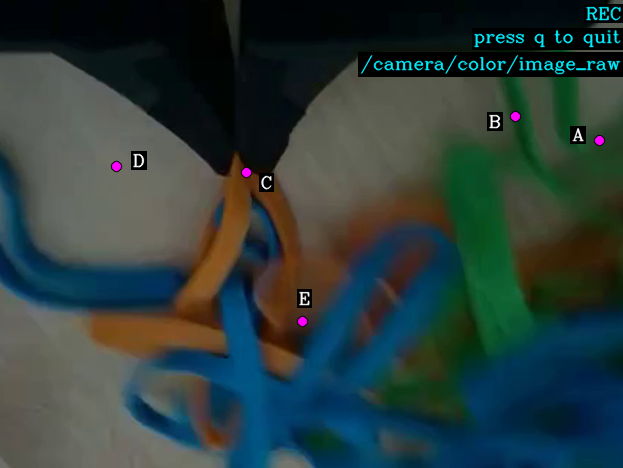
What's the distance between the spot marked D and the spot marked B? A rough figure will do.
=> 9 centimeters
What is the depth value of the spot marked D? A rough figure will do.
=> 11 centimeters
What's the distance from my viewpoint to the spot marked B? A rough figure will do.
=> 11 centimeters
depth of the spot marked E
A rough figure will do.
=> 12 centimeters
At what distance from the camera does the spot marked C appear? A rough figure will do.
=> 10 centimeters
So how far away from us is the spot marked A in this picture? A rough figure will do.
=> 11 centimeters
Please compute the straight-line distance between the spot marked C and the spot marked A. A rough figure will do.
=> 8 centimeters
